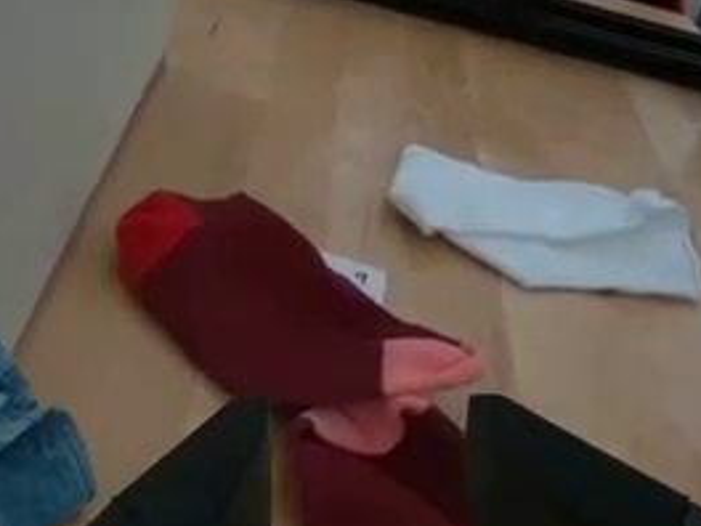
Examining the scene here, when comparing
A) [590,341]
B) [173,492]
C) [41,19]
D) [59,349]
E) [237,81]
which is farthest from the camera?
[237,81]

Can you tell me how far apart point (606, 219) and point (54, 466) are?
1.086 ft

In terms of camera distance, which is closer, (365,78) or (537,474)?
(537,474)

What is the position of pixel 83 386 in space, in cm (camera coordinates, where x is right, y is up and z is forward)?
(-9.6, -4.4, 30.1)

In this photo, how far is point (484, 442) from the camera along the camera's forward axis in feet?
0.319

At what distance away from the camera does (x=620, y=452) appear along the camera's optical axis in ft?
1.149

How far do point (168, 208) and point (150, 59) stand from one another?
14.3 centimetres

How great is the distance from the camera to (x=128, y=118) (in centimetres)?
43.2

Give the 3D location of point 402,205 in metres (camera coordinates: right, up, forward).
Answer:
(0.025, 0.029, 0.440)

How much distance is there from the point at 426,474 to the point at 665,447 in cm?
12.2

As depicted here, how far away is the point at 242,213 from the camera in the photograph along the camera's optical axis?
355 mm

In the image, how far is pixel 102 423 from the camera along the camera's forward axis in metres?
0.290

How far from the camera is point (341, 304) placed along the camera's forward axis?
0.335m

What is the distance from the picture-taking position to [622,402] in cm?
37.7

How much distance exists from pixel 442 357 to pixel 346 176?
0.595ft

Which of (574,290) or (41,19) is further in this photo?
(574,290)

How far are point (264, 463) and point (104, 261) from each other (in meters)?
0.284

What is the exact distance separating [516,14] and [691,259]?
0.288m

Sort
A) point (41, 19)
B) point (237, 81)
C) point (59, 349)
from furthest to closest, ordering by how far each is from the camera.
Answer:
point (237, 81) > point (59, 349) > point (41, 19)

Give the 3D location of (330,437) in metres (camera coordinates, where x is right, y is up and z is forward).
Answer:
(-0.007, -0.059, 0.290)

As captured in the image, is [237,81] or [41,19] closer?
[41,19]

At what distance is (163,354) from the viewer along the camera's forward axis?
0.324 m

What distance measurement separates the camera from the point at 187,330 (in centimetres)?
32.7
